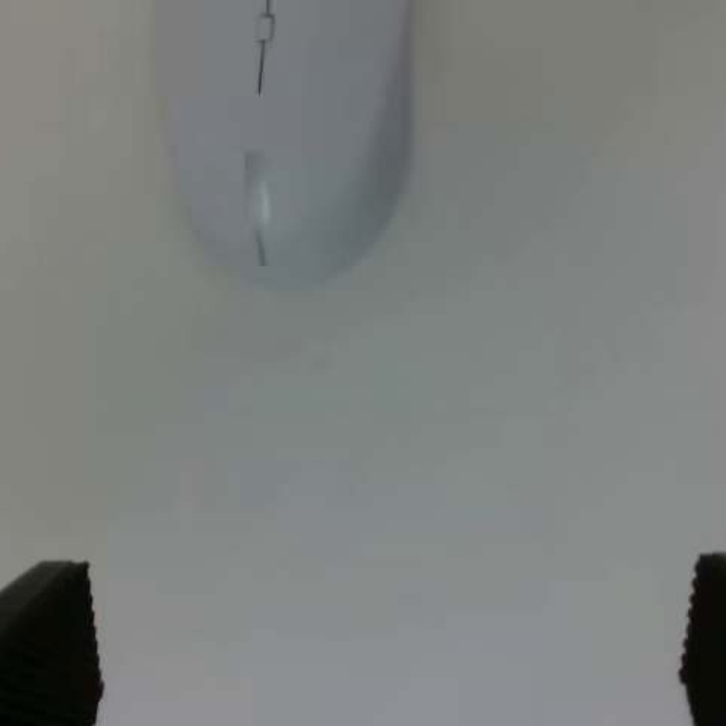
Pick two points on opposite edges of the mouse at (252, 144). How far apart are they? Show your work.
Physical size ≈ 6.1 cm
Opposite edges: (168, 144), (409, 144)
Apparent size = 409 − 168 = 241 px
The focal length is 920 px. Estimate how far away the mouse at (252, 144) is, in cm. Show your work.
Depth = focal length × physical size ÷ apparent size = 920 × 6.1 ÷ 241 = 23.3 cm
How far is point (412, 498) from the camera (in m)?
0.24
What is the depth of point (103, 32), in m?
0.23
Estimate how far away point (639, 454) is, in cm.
22.7
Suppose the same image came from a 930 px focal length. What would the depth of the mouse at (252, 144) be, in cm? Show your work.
Depth = focal length × physical size ÷ apparent size = 930 × 6.1 ÷ 241 = 23.5 cm
